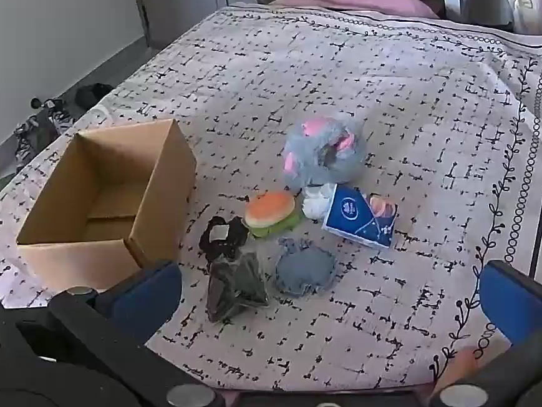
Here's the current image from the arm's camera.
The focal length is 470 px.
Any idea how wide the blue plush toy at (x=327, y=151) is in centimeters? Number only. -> 9.1
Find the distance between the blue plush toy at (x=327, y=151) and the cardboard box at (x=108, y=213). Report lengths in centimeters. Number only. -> 29.1
